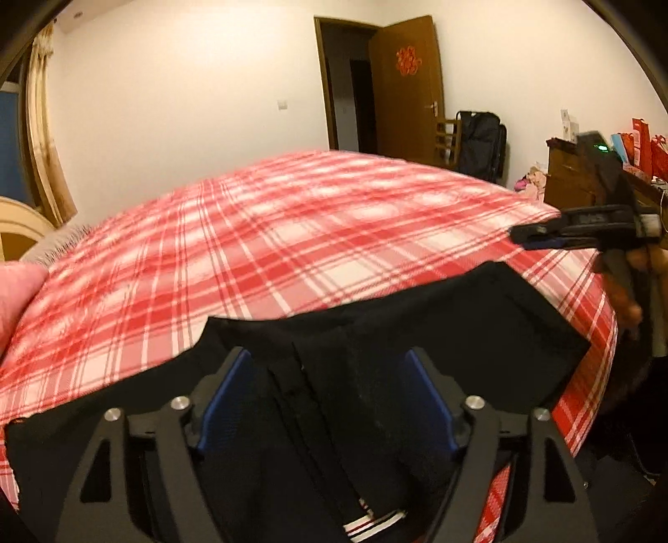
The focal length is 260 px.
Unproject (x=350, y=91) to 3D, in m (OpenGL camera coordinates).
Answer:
(0.428, 3.382, -3.507)

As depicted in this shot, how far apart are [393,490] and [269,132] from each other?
8.211 feet

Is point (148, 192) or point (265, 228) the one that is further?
point (148, 192)

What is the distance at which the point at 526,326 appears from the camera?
195mm

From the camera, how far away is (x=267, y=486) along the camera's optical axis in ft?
0.382

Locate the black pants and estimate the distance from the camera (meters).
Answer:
[375, 334], 0.201 meters

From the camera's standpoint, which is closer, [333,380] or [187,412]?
[187,412]

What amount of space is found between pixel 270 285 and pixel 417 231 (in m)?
0.243

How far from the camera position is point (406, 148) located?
2.443 m

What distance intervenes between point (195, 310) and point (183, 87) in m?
2.267

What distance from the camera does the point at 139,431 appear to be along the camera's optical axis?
0.176 ft

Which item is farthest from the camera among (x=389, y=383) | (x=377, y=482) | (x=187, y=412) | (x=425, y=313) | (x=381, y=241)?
(x=381, y=241)

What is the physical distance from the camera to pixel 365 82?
10.367 ft

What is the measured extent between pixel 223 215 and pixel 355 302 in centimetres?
47.0

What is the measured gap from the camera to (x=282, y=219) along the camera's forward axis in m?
0.477

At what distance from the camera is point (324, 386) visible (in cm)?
17.1

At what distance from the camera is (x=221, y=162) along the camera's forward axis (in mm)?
1933

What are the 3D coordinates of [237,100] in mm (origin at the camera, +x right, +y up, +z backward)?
(-781, 1619, -1705)
